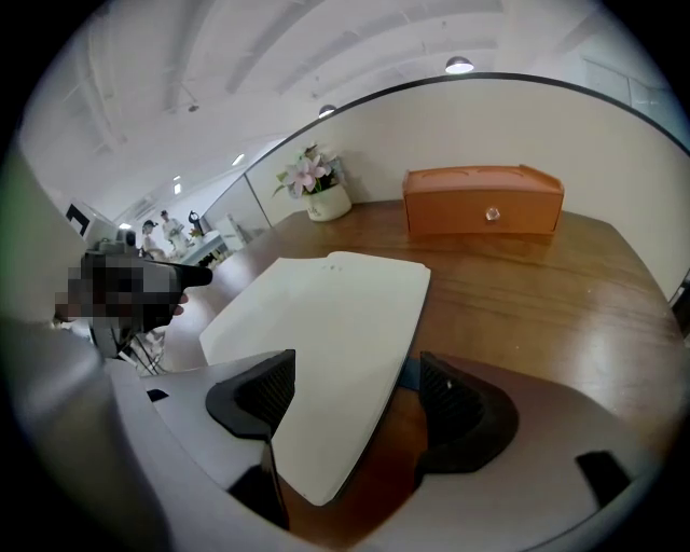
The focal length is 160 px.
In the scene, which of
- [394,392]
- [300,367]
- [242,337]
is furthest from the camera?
[242,337]

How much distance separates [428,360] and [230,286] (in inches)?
14.63

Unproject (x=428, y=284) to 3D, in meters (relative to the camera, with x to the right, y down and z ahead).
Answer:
(0.078, 0.013, 0.161)

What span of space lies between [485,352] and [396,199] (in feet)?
1.28

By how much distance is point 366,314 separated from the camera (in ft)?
0.47

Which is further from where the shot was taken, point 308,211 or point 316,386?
point 308,211

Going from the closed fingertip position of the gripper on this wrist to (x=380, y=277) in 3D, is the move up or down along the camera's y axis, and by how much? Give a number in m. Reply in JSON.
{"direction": "up", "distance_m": 0.047}

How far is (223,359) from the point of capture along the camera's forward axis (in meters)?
0.15

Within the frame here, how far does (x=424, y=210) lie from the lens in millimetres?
212

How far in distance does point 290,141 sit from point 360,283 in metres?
0.55

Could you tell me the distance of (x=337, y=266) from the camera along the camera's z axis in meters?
0.21

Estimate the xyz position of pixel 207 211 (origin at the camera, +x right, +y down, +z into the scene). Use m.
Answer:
(-1.642, -0.674, 1.399)

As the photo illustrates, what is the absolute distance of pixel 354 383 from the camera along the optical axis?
0.10 metres

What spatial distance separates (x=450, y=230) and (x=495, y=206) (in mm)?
72

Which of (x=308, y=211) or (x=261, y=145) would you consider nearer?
(x=308, y=211)

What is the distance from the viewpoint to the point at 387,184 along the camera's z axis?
15.21 inches

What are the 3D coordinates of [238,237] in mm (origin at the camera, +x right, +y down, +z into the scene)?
(-620, -184, 760)

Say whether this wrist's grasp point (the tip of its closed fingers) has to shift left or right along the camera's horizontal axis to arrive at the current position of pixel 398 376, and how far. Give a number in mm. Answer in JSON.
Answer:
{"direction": "right", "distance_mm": 38}

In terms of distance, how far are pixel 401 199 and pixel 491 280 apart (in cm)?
31.7

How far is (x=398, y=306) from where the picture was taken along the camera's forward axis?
13.8cm

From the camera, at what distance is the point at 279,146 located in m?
0.46

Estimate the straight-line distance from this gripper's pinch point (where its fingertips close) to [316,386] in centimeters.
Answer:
3.9

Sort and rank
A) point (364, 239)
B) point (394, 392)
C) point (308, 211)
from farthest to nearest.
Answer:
point (308, 211), point (364, 239), point (394, 392)

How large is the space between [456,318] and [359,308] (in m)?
0.09

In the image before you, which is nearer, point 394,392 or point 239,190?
point 394,392

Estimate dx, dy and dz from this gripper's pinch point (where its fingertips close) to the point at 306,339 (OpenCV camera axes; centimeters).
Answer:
(-3.7, 0.9, 3.4)

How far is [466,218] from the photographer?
194 mm
